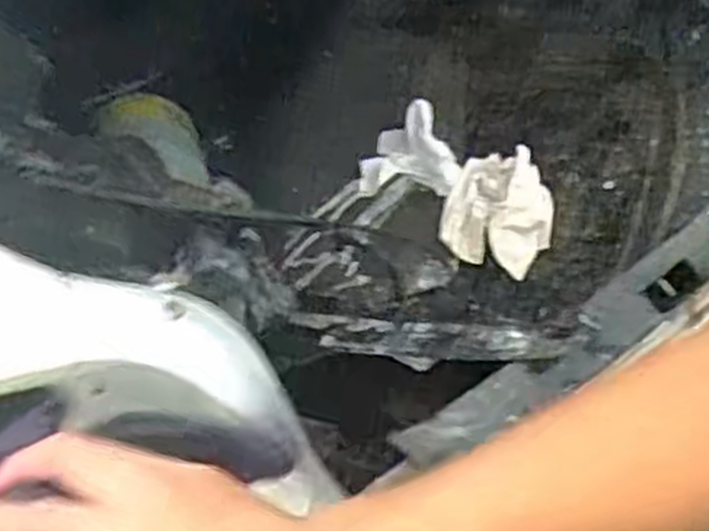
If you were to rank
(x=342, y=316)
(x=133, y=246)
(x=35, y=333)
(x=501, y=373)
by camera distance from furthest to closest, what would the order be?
(x=342, y=316) > (x=133, y=246) > (x=501, y=373) > (x=35, y=333)

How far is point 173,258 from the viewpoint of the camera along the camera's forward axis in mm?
861

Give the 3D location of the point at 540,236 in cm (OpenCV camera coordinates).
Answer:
(19.6, -3.0, 98.9)

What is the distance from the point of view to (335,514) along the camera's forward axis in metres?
0.414

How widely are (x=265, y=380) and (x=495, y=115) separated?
67.7 cm

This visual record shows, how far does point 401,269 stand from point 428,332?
0.146 meters

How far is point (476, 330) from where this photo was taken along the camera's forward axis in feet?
2.799

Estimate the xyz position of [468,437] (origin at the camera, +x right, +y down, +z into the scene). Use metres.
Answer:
(0.089, 0.134, 0.738)

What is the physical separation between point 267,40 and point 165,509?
0.879 metres

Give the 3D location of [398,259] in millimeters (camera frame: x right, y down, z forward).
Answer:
(47, -6, 1020)

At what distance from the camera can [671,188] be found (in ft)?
3.168

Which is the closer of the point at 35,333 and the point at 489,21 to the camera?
the point at 35,333

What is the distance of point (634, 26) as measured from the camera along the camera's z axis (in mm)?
1043

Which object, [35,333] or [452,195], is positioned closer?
[35,333]

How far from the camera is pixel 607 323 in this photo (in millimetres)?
813

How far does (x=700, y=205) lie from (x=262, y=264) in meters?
0.437

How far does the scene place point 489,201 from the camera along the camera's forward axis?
1.008 metres

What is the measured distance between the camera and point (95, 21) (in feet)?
3.822

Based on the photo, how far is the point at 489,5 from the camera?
113.0cm

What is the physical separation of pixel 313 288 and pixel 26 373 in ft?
2.025

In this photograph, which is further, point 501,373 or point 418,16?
point 418,16

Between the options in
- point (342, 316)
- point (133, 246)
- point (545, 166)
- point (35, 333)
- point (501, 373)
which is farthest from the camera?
point (545, 166)

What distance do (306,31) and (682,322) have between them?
58.9 cm
